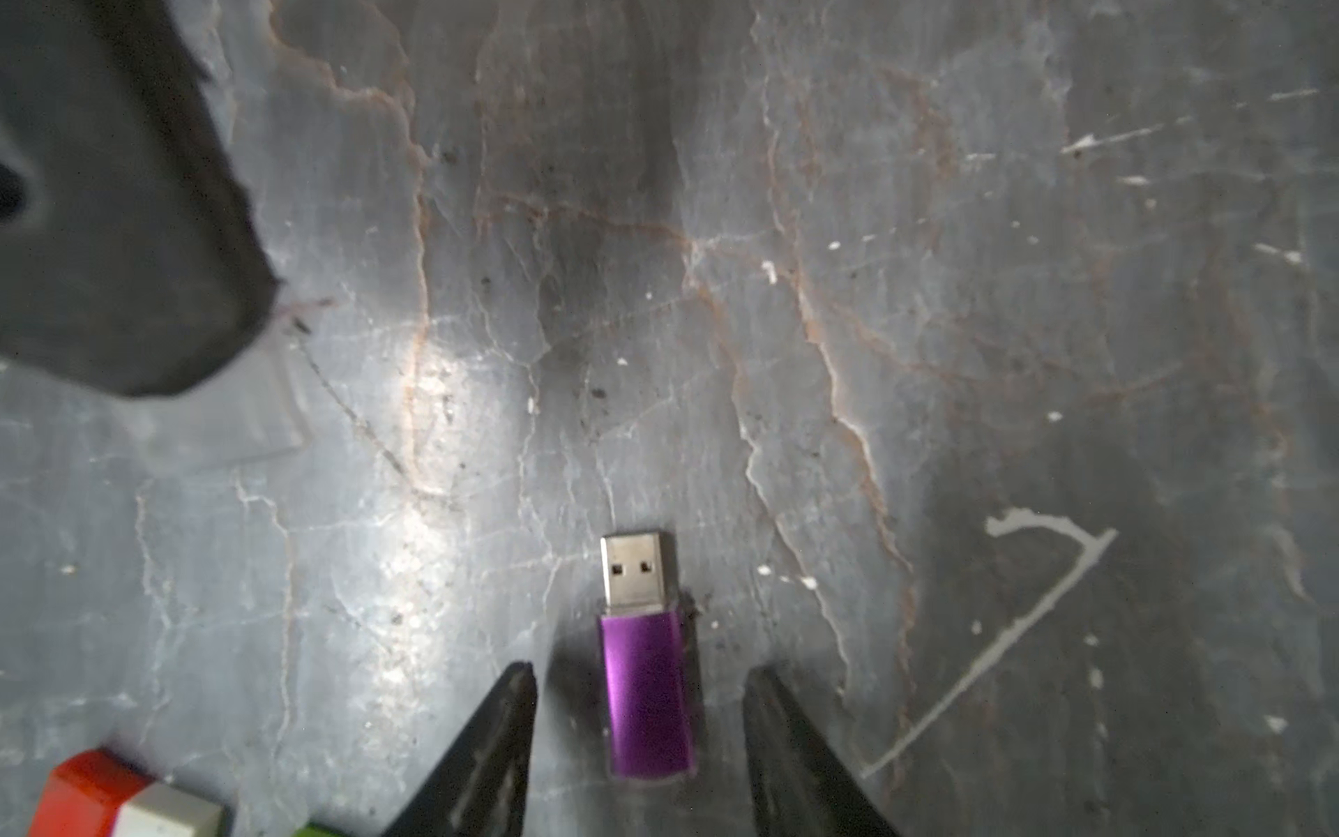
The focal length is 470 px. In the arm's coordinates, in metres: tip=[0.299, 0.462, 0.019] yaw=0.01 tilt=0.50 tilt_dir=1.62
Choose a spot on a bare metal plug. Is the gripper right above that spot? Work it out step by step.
Bare metal plug: pixel (636, 574)
Spot straight below the gripper: (648, 687)
Gap right in the picture: about -0.003 m
Gap up in the picture: about 0.021 m
Picture right, in the arm's axes = (cos(yaw), sin(yaw)) = (cos(0.01), sin(0.01)) = (1.000, 0.010)
Picture up, in the arm's axes = (-sin(yaw), cos(yaw)) = (-0.010, 1.000)
Move = gap right * picture right + gap up * picture up = -0.003 * (1.000, 0.010) + 0.021 * (-0.010, 1.000) = (-0.003, 0.021) m
New position = tip + move = (0.299, 0.462) + (-0.003, 0.021) = (0.296, 0.483) m
Distance to move = sqrt((-0.003)^2 + 0.021^2) = 0.021 m
Lined up (within 0.02 m)? 0.021 >= 0.02, so no
